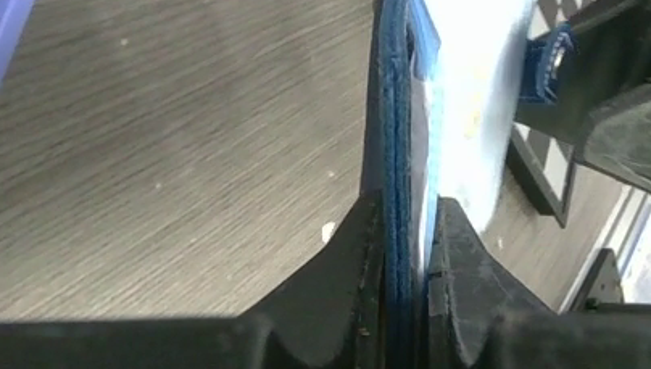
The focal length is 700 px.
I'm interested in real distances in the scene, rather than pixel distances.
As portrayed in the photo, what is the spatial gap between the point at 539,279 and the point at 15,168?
1.313 ft

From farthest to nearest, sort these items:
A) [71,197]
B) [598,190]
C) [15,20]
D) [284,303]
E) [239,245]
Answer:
[598,190], [239,245], [71,197], [15,20], [284,303]

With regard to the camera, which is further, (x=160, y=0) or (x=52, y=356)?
(x=160, y=0)

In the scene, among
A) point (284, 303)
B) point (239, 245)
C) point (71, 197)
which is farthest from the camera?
point (239, 245)

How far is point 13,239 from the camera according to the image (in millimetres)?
226

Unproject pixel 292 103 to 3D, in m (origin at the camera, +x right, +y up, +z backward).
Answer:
(-0.014, 0.037, -0.322)

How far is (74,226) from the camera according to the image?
24.1 centimetres

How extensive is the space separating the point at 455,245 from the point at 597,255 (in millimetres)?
575

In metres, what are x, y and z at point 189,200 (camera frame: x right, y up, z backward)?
(-0.051, -0.005, -0.276)

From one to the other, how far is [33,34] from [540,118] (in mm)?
171

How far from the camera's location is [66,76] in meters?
0.240

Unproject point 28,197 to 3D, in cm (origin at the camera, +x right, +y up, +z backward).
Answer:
(-9.1, -0.3, -22.9)

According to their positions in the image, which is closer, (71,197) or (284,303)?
(284,303)

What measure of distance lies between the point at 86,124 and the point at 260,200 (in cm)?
8.4

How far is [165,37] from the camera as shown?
0.270m

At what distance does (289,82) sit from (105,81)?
9.3 cm

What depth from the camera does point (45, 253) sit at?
0.233m

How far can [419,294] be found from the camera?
105mm

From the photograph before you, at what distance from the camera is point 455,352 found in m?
0.065

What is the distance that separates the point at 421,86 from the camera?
11.5 cm

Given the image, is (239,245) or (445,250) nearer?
(445,250)

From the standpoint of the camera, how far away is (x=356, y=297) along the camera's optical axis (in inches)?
3.51
